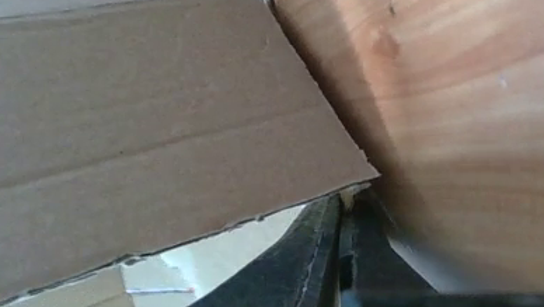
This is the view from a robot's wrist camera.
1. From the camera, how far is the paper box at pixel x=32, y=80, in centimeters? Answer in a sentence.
In this image, the depth of the paper box at pixel x=32, y=80 is roughly 12.4 cm.
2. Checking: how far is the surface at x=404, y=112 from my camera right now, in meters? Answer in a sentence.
In this image, the depth of the surface at x=404, y=112 is roughly 0.113 m.
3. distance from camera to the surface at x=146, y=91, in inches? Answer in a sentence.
The surface at x=146, y=91 has a depth from the camera of 5.0 in.
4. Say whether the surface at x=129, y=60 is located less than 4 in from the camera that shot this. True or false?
false
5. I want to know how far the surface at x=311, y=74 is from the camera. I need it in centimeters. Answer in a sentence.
The estimated depth of the surface at x=311, y=74 from the camera is 14.7 cm.
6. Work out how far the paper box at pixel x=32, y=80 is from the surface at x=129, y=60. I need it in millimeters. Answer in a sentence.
Measured point to point, the paper box at pixel x=32, y=80 and the surface at x=129, y=60 are 19 mm apart.
